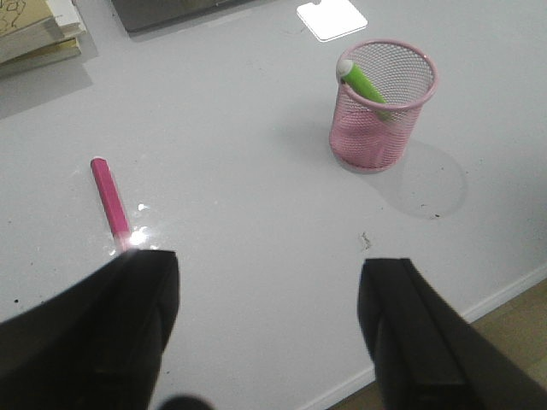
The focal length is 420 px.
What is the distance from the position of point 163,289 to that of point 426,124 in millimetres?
427

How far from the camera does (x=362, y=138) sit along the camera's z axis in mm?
396

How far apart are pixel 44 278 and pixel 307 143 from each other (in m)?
0.283

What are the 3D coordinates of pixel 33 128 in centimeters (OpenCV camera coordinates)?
(-26.7, -6.4, 46.9)

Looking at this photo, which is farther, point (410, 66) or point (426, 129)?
point (426, 129)

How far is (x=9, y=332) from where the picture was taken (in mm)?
75

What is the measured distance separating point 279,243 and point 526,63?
1.270 ft

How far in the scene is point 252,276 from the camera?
37.5 centimetres

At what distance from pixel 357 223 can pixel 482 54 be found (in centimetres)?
29.7

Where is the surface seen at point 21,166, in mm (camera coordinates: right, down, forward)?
(-264, -20, 441)

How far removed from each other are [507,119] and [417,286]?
0.446m

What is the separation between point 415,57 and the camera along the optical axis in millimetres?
385

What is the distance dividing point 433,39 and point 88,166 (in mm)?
446

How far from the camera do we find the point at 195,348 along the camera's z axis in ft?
1.124

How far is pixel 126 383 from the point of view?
0.073m

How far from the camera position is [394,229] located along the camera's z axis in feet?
1.306

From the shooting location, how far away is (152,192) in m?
0.423

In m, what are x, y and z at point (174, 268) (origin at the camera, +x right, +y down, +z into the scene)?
(-0.026, 0.022, 0.109)

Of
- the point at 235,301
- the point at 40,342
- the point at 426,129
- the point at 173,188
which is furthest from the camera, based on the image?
the point at 426,129

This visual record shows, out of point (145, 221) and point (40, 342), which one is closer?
point (40, 342)

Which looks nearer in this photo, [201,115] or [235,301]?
[235,301]

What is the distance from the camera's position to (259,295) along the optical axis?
366 mm

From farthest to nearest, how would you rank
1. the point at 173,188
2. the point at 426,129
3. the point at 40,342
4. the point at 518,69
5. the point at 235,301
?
1. the point at 518,69
2. the point at 426,129
3. the point at 173,188
4. the point at 235,301
5. the point at 40,342
